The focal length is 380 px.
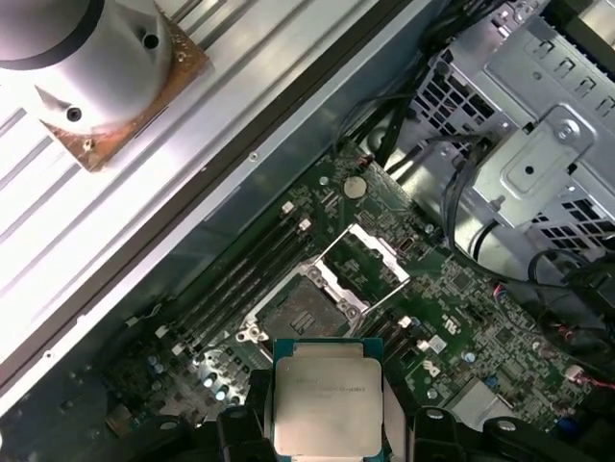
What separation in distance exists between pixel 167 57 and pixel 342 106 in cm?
18.7

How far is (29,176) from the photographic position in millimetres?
361

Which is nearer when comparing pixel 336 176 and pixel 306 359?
pixel 306 359

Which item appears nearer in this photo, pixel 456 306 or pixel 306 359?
pixel 306 359

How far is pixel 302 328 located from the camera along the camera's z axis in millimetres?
325

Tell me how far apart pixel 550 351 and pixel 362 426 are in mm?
252

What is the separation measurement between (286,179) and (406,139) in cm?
12.6

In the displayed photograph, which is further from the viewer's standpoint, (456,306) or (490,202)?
(456,306)

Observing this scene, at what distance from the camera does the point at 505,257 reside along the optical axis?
0.344 meters

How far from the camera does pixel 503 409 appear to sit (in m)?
0.314

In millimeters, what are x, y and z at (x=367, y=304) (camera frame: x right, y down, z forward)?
(52, 59, 322)

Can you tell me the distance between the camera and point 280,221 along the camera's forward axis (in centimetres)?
33.1

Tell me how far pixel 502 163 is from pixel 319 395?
0.197 meters

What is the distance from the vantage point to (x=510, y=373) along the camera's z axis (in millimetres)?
322

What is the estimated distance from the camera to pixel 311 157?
315 mm

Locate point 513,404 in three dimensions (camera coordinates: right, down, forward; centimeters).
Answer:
(17.6, 14.4, 32.0)

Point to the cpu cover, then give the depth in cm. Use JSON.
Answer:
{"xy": [381, 247], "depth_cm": 28.1}

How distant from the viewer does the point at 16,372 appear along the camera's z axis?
18.0cm
